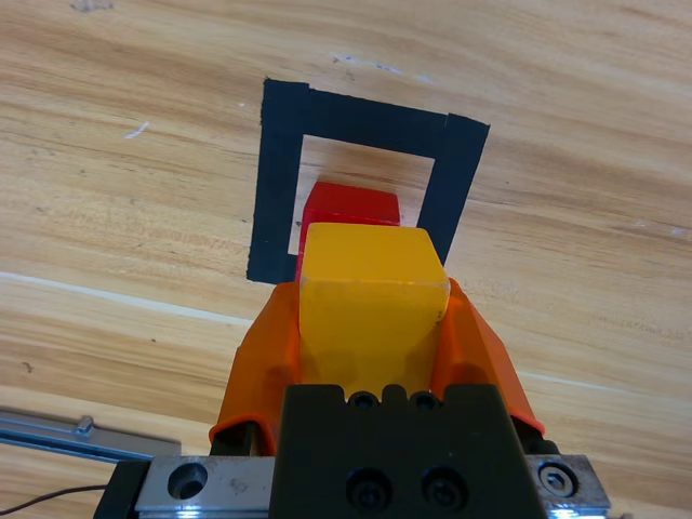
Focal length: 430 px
How far do you reckon the spot at (x=586, y=490) is from the spot at (x=52, y=453) (centimeters)?
Answer: Roughly 36.5 centimeters
How far is the spot at (x=249, y=325) from me, looking through this camera (centimeters)?
Answer: Roughly 24.8 centimeters
Straight-line distance, the spot at (x=515, y=401) to the spot at (x=249, y=325) (centimeters)?
Answer: Roughly 18.1 centimeters
For this photo, is the spot at (x=256, y=62) or the spot at (x=586, y=490) closer to the camera?
Answer: The spot at (x=586, y=490)
Which is farther from the spot the photo was taken from, the spot at (x=52, y=453) or the spot at (x=377, y=240)?
Answer: The spot at (x=52, y=453)
Camera distance of the spot at (x=515, y=401) (centimeters)?
Answer: Roughly 9.3 centimeters
Report the point-to-point distance between the spot at (x=256, y=62) and the spot at (x=199, y=337). I need it in centimeters.
Answer: Roughly 15.7 centimeters
